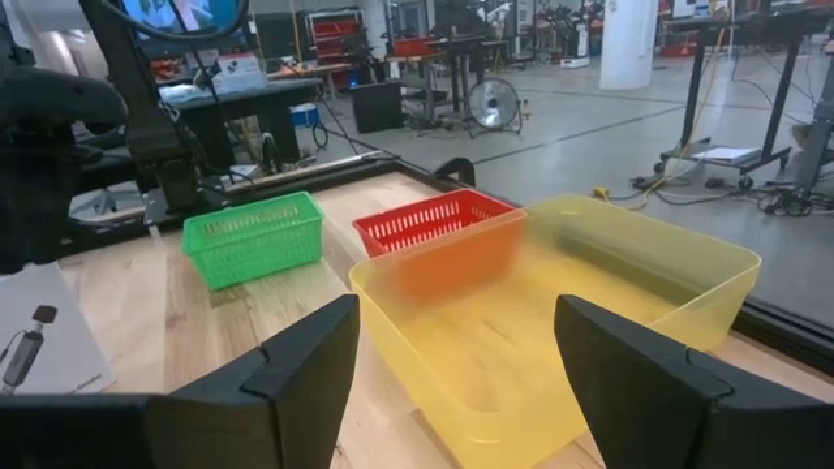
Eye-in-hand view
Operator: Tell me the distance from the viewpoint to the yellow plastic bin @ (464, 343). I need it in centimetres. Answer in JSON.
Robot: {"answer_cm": 34.6}
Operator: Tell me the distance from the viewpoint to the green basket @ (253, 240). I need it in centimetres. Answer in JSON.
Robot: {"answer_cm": 46.2}
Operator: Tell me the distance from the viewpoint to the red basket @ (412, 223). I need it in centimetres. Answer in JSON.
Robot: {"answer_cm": 48.5}
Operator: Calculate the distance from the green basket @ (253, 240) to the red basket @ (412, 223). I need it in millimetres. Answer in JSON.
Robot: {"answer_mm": 176}
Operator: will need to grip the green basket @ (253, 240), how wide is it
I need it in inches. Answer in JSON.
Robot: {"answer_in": 5.5}
